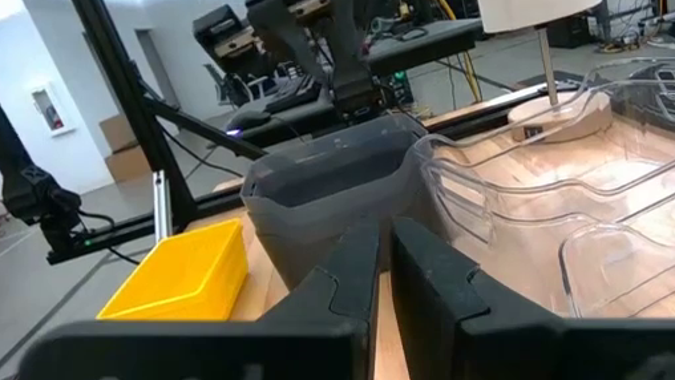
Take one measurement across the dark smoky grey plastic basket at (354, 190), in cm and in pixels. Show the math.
Physical size ~ 17.2 cm
Edges: (256, 233), (422, 178)
Size in pixels = sqrt((422 - 256)**2 + (233 - 178)**2) = 175 px
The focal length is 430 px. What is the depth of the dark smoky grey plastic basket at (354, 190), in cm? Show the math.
Depth = focal length * physical size / size in pixels = 430 * 17.2 / 175 = 42.3 cm
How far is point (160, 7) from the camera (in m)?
4.874
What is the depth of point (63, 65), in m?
4.650
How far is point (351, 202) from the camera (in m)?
0.419
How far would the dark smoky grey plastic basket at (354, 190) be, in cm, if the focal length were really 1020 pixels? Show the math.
Depth = focal length * physical size / size in pixels = 1020 * 17.2 / 175 = 100.3 cm
